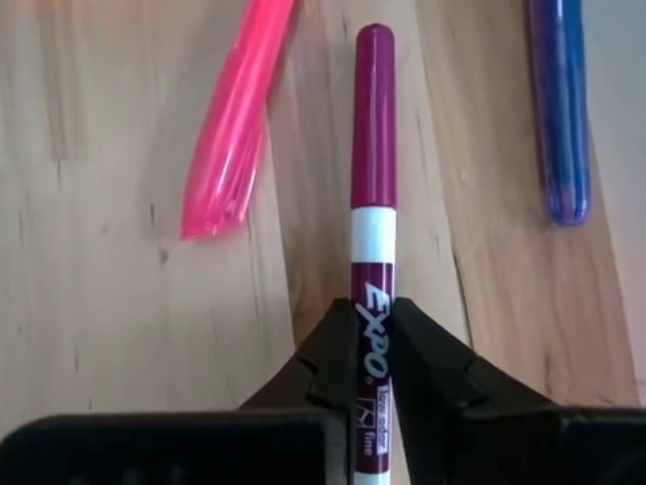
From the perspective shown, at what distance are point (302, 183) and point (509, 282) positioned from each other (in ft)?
0.183

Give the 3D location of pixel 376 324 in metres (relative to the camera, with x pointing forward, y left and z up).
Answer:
(0.094, -0.012, -0.018)

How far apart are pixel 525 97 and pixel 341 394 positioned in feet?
0.286

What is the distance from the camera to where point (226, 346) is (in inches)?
3.99

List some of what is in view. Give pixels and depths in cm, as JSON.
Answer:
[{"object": "blue marker", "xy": [557, 123], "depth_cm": 10.3}, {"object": "magenta-and-white marker", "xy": [373, 162], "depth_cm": 9.6}, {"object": "pink highlighter", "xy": [238, 123], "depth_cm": 9.9}]

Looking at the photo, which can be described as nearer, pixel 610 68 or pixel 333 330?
pixel 333 330

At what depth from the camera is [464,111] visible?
0.106 metres

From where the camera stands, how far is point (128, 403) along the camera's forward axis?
0.100m

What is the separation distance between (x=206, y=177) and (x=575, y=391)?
0.335ft

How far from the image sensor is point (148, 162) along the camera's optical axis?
0.335ft

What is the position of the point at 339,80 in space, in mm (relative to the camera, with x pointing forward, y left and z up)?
(105, -4, 39)

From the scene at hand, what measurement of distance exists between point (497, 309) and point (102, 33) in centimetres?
11.4

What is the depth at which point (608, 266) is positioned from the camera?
106 mm

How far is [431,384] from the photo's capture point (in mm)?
67

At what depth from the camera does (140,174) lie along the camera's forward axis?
0.335 ft

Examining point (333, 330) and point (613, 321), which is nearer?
point (333, 330)

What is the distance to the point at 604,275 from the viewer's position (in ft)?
0.349
